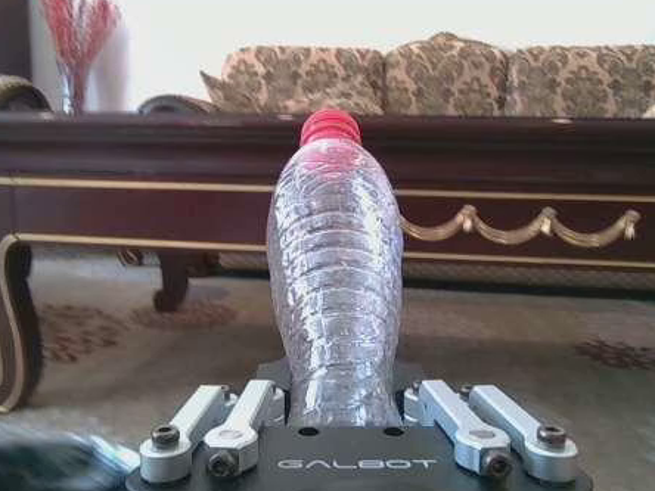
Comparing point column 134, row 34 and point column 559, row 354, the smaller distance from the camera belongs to point column 559, row 354.
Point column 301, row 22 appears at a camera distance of 2.86 meters.
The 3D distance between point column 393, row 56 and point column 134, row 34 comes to 1.38 meters.
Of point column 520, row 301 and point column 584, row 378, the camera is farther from point column 520, row 301.
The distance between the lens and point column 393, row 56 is 2.60 meters.
